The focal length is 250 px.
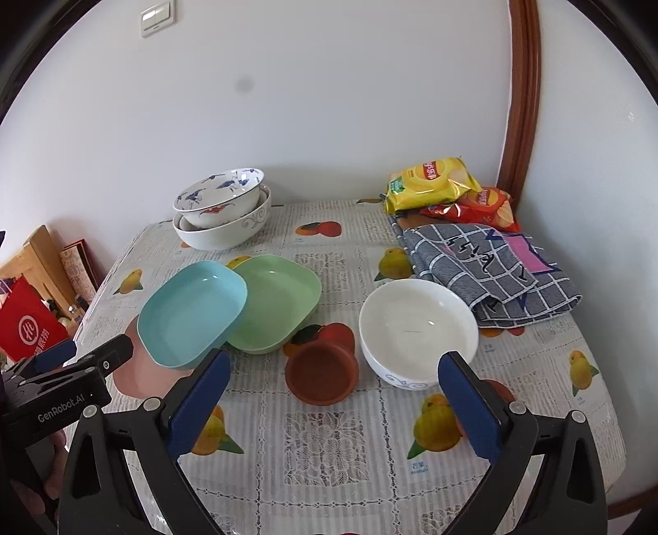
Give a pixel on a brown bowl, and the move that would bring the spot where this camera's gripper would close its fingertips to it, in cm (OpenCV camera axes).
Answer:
(321,371), offset (-1.4, 5.7, 12.1)

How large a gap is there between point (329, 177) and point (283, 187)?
106 millimetres

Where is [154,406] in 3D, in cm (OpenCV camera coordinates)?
(-6.1, 4.3, 6.2)

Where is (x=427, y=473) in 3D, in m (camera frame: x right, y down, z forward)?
(0.088, 0.182, 0.177)

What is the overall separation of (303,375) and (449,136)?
577 millimetres

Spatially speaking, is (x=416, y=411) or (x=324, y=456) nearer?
(x=324, y=456)

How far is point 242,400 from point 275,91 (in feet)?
1.750

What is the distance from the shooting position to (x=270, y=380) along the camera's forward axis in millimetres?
260

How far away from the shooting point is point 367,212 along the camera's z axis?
506 millimetres

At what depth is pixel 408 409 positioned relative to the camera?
22.9 cm

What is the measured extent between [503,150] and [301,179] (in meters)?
0.532

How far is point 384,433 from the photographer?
0.213 m

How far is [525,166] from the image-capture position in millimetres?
459

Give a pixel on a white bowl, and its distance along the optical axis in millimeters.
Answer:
[416,329], 287 millimeters

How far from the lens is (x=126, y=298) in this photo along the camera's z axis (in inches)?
13.69

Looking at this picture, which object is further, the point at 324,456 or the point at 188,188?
the point at 188,188

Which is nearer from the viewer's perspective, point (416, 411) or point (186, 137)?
point (416, 411)

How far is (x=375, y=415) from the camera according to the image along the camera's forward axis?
228 millimetres

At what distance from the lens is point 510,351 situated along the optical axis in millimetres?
261

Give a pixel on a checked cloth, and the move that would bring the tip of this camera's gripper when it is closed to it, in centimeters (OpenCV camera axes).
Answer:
[489, 272], offset (22.8, -4.8, 19.7)
